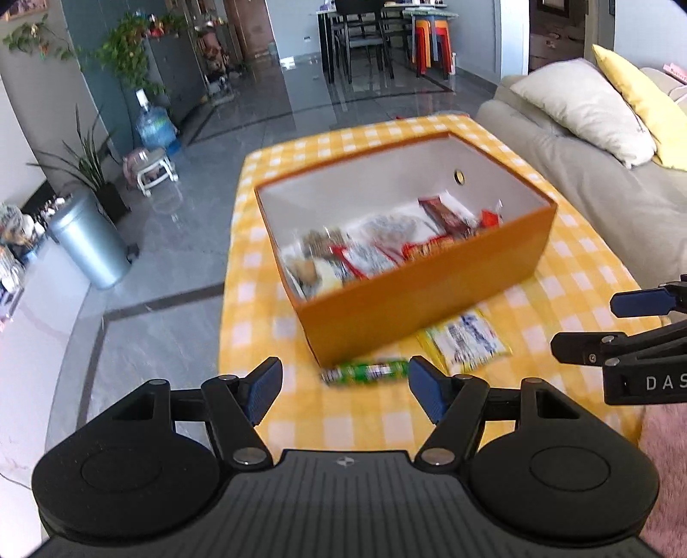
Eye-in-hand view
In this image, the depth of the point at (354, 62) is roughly 3014 mm.
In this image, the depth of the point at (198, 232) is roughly 1221 mm.
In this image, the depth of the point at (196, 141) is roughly 2057 mm.
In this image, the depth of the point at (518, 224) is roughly 272 mm.
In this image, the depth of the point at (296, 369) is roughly 329 mm.
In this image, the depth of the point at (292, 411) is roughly 300 mm.
